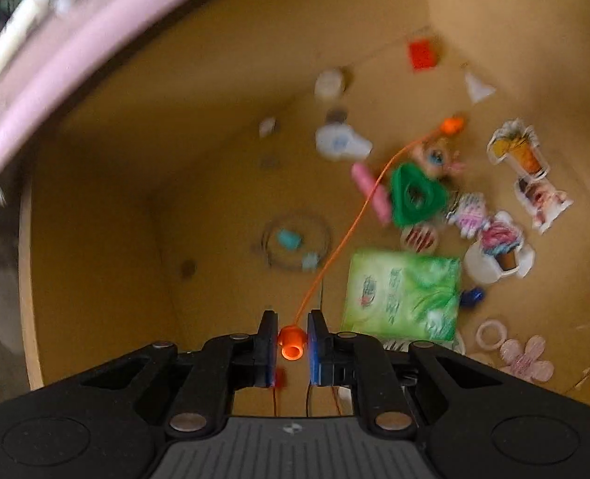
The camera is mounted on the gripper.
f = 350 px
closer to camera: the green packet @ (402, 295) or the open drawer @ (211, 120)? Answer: The green packet
